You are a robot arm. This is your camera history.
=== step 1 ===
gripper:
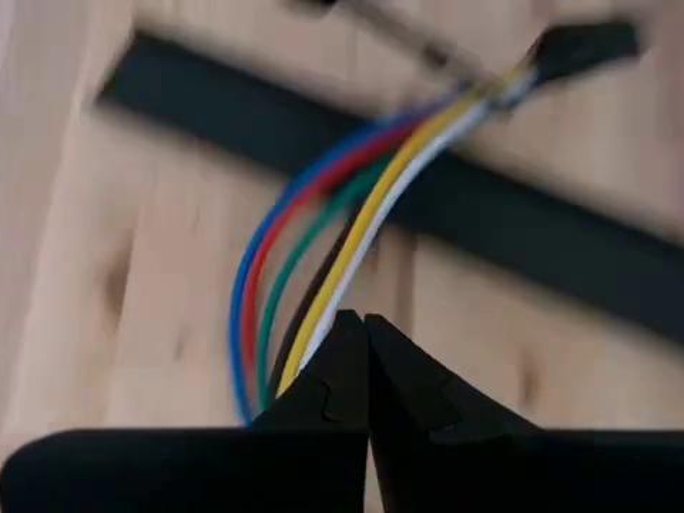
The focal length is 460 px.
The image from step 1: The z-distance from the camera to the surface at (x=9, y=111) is 22 cm.
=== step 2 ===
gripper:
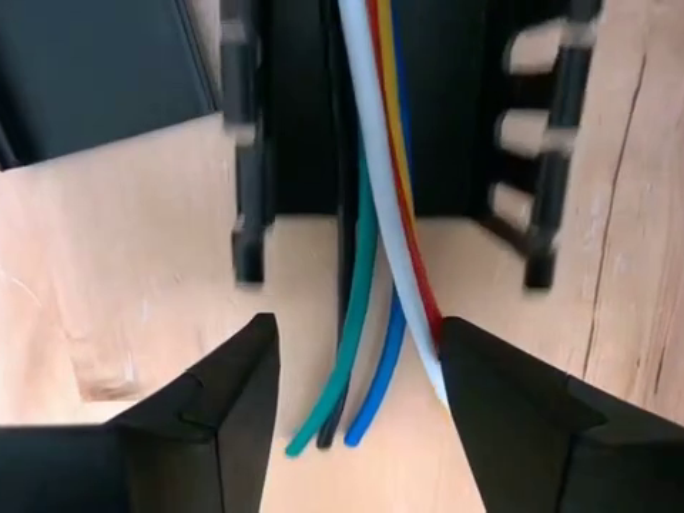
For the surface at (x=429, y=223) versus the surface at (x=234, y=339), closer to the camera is the surface at (x=234, y=339).
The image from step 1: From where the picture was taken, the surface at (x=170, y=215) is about 21 cm away.
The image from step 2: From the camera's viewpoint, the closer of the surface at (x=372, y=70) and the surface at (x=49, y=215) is the surface at (x=372, y=70).
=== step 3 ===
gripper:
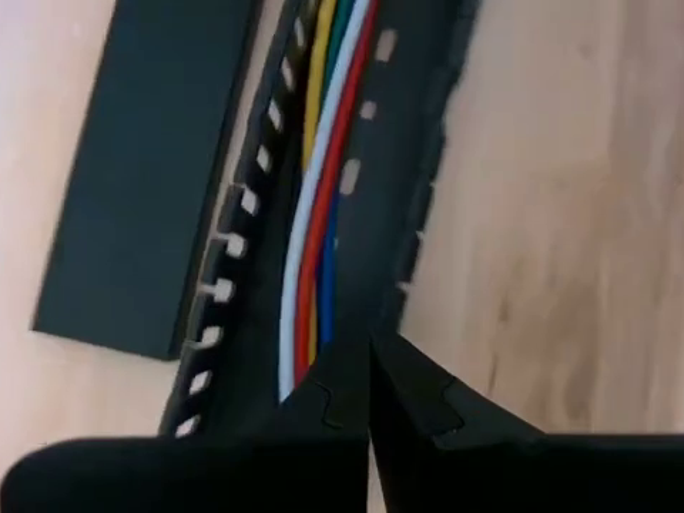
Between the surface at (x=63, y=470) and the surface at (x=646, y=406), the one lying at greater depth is the surface at (x=646, y=406).
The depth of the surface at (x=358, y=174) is 16 cm.
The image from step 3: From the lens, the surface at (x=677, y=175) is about 17 cm away.
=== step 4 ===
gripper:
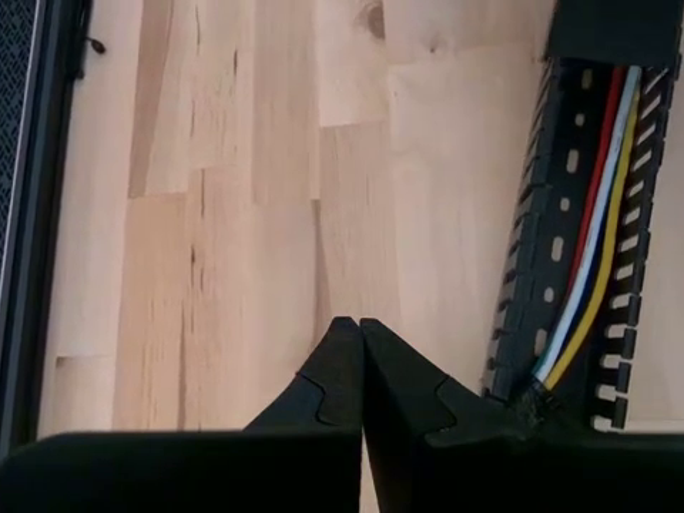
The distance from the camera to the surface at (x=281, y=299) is 27 cm.
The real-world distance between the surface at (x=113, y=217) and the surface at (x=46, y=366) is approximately 11 cm.
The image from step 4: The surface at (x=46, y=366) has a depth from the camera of 29 cm.
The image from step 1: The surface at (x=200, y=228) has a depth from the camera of 21 cm.
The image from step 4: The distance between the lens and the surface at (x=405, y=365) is 8 cm.
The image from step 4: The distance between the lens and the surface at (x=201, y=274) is 28 cm.
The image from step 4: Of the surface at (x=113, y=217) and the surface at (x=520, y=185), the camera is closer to the surface at (x=520, y=185).
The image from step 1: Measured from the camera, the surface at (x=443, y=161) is 22 cm away.
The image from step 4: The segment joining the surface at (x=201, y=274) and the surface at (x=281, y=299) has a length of 5 cm.
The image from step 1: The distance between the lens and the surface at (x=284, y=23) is 24 cm.
